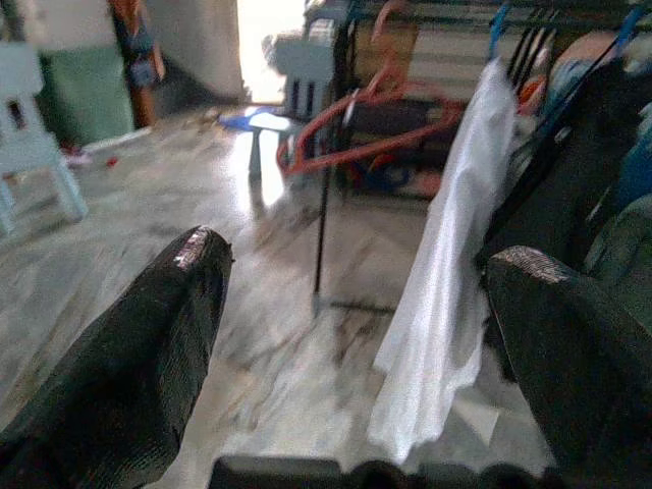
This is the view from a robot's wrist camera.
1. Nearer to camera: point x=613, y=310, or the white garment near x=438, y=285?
Point x=613, y=310.
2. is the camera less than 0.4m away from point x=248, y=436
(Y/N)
N.
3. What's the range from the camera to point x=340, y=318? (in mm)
1188mm.
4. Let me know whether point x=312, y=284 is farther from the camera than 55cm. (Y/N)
Y.
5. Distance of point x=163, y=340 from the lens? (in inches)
2.5in.
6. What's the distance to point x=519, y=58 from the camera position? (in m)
1.213m.
